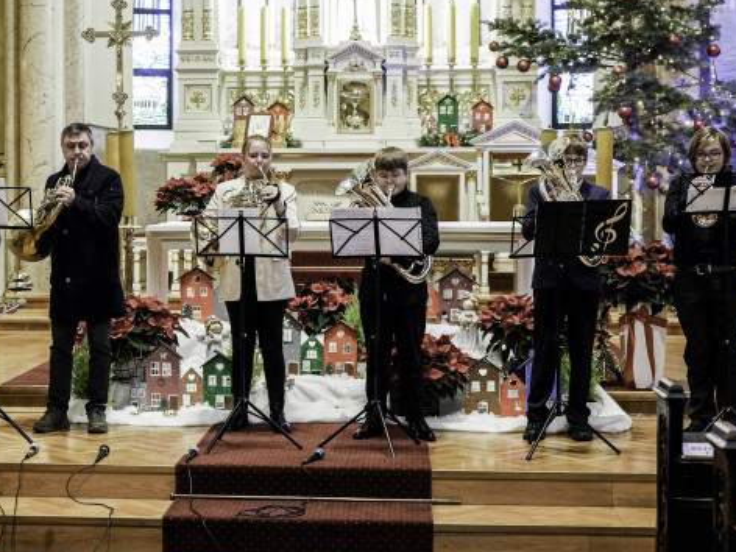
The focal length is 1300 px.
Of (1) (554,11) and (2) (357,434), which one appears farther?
(1) (554,11)

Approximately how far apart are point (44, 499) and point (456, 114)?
8701 mm

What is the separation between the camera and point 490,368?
24.3 ft

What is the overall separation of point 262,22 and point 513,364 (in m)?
8.33

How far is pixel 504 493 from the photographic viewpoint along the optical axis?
20.4 feet

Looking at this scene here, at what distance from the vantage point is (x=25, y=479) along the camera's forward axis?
6203 mm

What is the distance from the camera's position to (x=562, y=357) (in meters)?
7.36

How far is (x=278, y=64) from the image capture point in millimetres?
14918

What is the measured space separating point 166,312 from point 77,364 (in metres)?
0.60

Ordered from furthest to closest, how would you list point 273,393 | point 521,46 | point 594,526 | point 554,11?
1. point 554,11
2. point 521,46
3. point 273,393
4. point 594,526

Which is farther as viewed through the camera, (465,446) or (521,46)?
(521,46)

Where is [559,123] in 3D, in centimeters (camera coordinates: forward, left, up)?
(1539, -221, 178)

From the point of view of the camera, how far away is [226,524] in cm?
580

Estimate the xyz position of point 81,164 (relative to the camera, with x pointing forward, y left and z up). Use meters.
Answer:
(6.66, 1.49, 0.58)

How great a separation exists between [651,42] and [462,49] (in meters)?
4.60

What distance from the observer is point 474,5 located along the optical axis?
48.0 ft

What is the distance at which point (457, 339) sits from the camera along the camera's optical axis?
312 inches

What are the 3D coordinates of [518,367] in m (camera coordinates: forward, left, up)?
(7.50, -0.84, -0.51)

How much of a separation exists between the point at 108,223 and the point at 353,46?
7.92 m

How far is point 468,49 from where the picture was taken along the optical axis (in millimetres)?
14943

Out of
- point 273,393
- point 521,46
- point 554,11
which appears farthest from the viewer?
point 554,11

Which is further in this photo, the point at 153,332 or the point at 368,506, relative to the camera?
the point at 153,332

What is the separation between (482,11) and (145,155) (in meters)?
4.21
